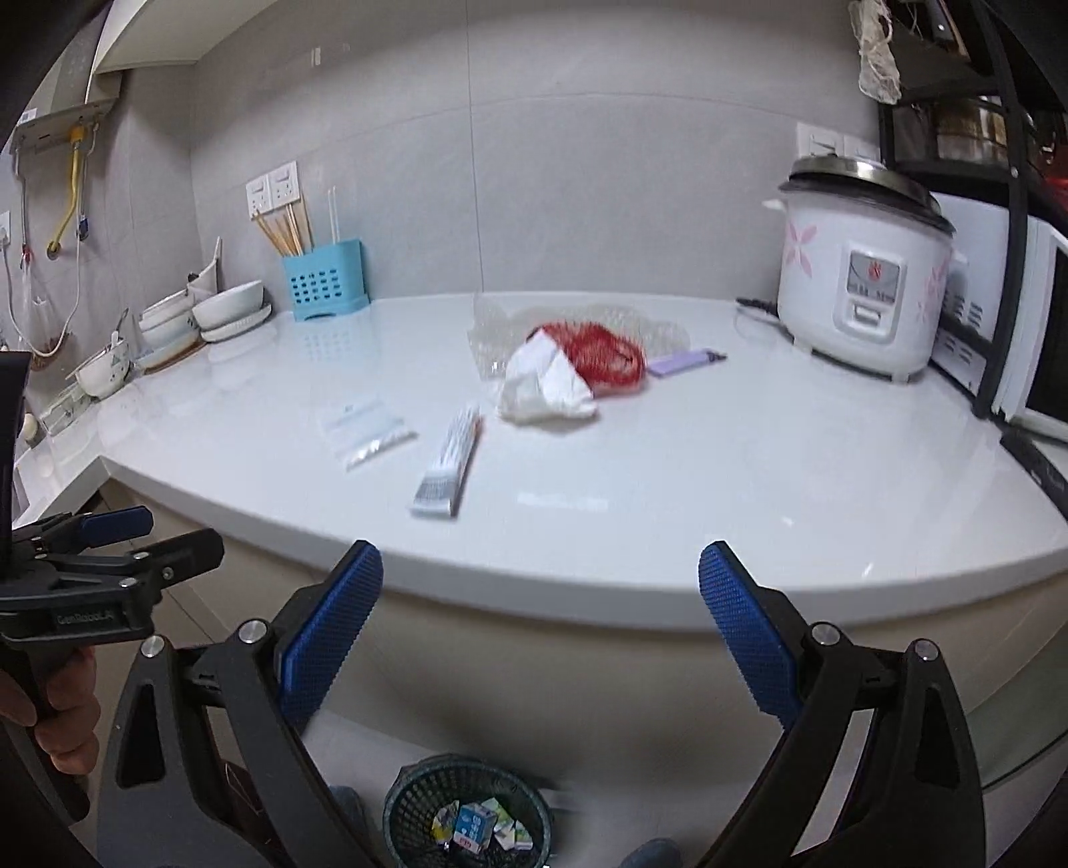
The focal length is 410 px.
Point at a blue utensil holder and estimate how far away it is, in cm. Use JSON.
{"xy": [324, 278], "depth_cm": 62.1}
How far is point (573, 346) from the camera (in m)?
0.318
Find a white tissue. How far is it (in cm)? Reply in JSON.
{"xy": [524, 396], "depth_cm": 27.6}
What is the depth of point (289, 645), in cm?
6.3
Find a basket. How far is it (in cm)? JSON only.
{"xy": [435, 782], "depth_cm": 52.4}
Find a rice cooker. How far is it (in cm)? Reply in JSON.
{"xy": [869, 242], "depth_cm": 27.9}
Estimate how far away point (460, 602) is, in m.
0.211
